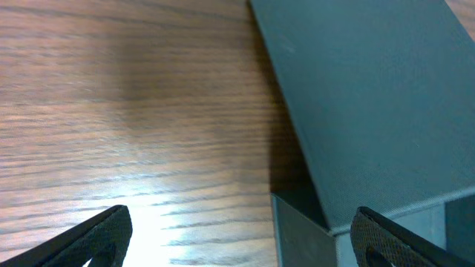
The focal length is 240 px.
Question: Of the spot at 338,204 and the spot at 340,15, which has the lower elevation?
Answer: the spot at 340,15

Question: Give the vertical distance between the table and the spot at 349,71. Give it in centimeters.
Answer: 4.3 cm

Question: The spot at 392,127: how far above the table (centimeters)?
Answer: 6.5 cm

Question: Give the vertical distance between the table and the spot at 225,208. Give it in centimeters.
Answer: 0.0 cm

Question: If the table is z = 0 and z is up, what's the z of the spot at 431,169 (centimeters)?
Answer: 8.1 cm

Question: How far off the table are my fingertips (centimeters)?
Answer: 9.7 cm

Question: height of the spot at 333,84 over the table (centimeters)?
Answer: 4.7 cm

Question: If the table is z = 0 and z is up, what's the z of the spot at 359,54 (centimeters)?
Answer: 3.7 cm

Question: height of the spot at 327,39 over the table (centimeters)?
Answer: 2.9 cm

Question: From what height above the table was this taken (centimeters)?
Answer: 18.7 cm

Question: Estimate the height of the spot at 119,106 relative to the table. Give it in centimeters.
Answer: 0.0 cm

